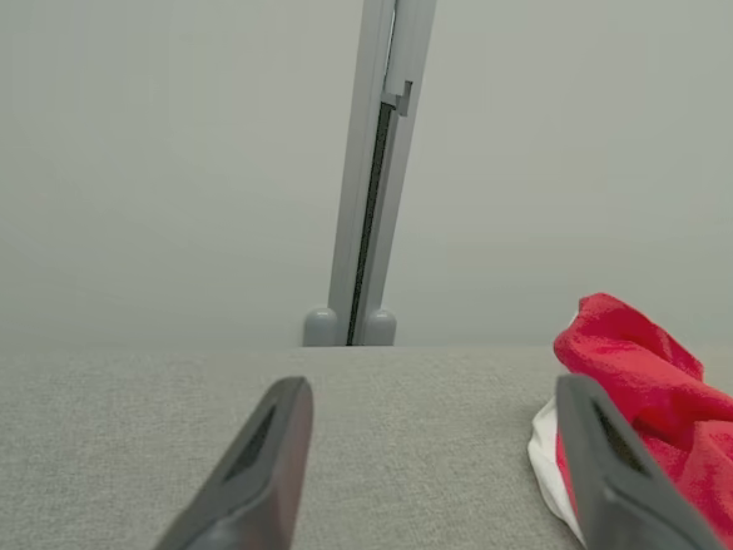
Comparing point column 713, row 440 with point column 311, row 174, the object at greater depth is point column 311, row 174.
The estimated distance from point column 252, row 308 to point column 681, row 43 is 577 mm.
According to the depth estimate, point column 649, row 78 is 711 mm from the camera.
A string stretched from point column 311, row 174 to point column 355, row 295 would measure 165 mm.
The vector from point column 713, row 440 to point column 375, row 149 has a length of 507 mm.
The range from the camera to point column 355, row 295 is 766 mm.
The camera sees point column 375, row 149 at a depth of 694 mm.
